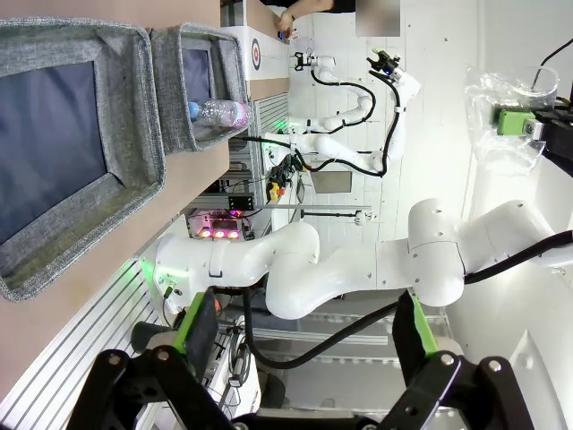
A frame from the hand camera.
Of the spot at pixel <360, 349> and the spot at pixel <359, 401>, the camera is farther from the spot at pixel <360, 349>.
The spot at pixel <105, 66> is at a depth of 371 millimetres.
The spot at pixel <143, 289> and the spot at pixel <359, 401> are 2535 millimetres apart.
